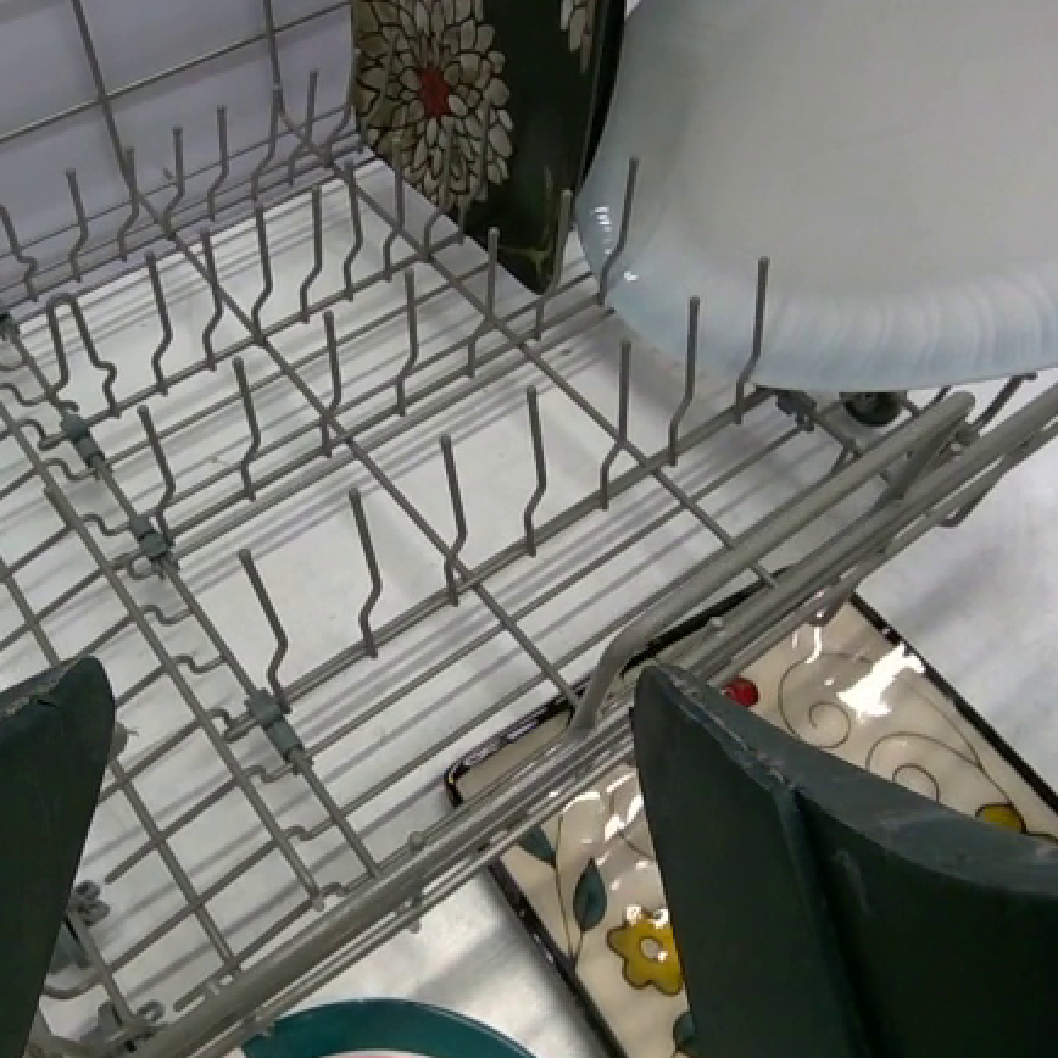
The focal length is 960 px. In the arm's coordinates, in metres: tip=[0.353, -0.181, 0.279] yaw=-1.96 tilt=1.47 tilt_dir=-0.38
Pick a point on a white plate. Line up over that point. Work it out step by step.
White plate: pixel (959, 164)
Spot straight below the gripper: (388, 892)
Error right in the picture ≈ 0.216 m
Error up in the picture ≈ 0.267 m
Picture right, in the arm's axes = (cos(yaw), sin(yaw)) = (cos(-1.96), sin(-1.96)) = (-0.379, -0.925)
Picture up, in the arm's axes = (-sin(yaw), cos(yaw)) = (0.925, -0.379)
Move = error right × picture right + error up × picture up = 0.216 × (-0.379, -0.925) + 0.267 × (0.925, -0.379) = (0.165, -0.301) m
Goal = tip + move = (0.353, -0.181) + (0.165, -0.301) = (0.518, -0.482) m
Length of the move = √(0.165² + (-0.301)²) = 0.343 m
Lined up before the move (within 0.02 m)? 0.343 ≥ 0.02, so no
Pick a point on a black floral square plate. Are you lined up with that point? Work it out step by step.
Black floral square plate: pixel (481, 79)
Spot straight below the gripper: (388, 892)
Error right in the picture ≈ 0.039 m
Error up in the picture ≈ 0.401 m
Picture right, in the arm's axes = (cos(yaw), sin(yaw)) = (cos(-1.96), sin(-1.96)) = (-0.379, -0.925)
Picture up, in the arm's axes = (-sin(yaw), cos(yaw)) = (0.925, -0.379)
Move = error right × picture right + error up × picture up = 0.039 × (-0.379, -0.925) + 0.401 × (0.925, -0.379) = (0.356, -0.188) m
Goal = tip + move = (0.353, -0.181) + (0.356, -0.188) = (0.709, -0.369) m
Length of the move = √(0.356² + (-0.188)²) = 0.403 m
Lined up (within 0.02 m)? 0.403 ≥ 0.02, so no
